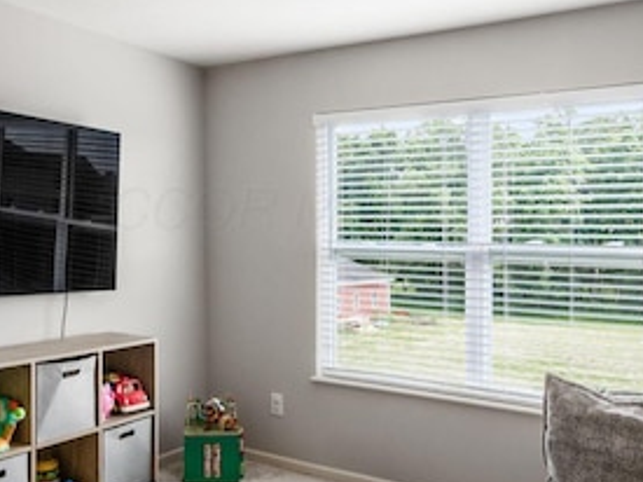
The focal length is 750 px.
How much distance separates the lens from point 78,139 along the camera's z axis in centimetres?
355

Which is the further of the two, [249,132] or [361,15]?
[249,132]

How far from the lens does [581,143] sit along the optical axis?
11.7 feet

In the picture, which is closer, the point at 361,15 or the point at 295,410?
the point at 361,15

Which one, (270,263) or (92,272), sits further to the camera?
(270,263)

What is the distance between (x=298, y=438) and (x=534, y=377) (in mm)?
1385

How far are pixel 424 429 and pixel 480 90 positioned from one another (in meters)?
1.72

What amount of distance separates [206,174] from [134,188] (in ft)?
2.08

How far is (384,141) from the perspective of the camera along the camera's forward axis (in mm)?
4096

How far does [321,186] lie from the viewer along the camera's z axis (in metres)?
4.26

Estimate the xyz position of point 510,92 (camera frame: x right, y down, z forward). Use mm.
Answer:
(895, -716, 3673)

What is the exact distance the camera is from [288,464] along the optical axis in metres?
4.32

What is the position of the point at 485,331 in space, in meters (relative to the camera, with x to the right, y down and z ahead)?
(0.79, 0.44, 3.83)

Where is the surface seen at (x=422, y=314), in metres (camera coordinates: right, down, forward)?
(0.51, 0.38, 4.01)

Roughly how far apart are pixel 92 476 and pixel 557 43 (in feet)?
9.58

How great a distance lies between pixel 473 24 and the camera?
375 cm

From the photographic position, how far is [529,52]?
363 centimetres

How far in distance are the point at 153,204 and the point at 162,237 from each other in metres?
0.20

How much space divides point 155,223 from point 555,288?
7.03 ft

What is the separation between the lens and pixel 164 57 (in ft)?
14.1

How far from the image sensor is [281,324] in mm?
4381
